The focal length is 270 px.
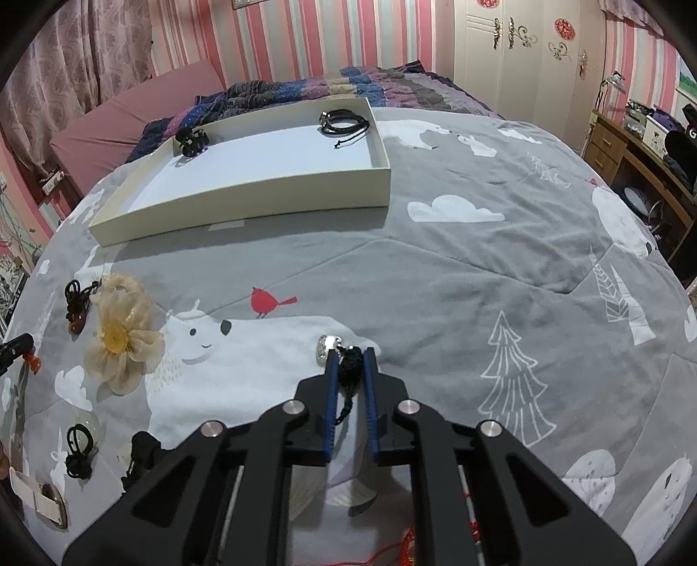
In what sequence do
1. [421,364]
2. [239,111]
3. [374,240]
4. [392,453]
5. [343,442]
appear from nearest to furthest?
[392,453] < [343,442] < [421,364] < [374,240] < [239,111]

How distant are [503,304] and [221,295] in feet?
0.583

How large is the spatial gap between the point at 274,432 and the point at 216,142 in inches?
17.00

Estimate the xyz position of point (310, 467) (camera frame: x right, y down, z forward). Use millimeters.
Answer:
(-17, 82, 100)

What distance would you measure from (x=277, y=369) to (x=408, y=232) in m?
0.125

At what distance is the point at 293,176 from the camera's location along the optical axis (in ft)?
0.583

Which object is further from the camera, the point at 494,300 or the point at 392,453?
the point at 494,300

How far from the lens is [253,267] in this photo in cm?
17.4

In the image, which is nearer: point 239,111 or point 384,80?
point 239,111

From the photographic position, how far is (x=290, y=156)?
27.4 cm

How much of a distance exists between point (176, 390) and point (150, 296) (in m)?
0.087

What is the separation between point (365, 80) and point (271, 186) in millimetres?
1897

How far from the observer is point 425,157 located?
251mm

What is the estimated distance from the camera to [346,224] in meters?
0.194

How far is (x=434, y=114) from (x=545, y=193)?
0.234 meters

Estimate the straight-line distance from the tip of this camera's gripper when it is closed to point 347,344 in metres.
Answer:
0.010

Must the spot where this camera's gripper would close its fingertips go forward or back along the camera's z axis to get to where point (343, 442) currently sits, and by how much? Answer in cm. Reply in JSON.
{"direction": "back", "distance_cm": 2.3}

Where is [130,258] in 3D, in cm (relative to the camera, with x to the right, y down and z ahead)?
(-21.2, -2.7, 19.7)

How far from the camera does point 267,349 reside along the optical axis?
5.40 inches

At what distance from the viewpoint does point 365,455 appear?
0.102 metres

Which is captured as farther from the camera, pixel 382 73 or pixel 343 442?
pixel 382 73

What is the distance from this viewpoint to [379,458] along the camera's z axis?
0.062 meters

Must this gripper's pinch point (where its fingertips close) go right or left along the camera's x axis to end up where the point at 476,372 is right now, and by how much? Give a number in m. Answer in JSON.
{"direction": "right", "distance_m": 0.064}

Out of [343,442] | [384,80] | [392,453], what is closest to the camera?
[392,453]

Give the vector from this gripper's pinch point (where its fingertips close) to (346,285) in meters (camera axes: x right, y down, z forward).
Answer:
(-0.003, -0.037, 0.031)

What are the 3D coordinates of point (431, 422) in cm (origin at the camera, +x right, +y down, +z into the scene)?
(2.3, 3.9, 6.6)

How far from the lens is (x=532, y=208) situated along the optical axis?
0.195 m
